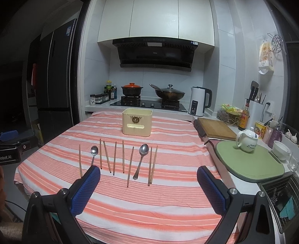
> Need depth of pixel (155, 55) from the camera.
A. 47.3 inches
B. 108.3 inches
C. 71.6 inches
A
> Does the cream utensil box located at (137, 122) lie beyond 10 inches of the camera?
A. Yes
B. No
A
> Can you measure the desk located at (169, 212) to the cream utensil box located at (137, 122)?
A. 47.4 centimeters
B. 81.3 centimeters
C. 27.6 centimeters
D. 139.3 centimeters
A
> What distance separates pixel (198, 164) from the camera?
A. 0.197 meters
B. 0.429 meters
B
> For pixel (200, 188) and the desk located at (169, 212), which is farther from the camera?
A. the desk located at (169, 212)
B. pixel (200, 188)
B
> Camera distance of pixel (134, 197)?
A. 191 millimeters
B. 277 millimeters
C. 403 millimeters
B
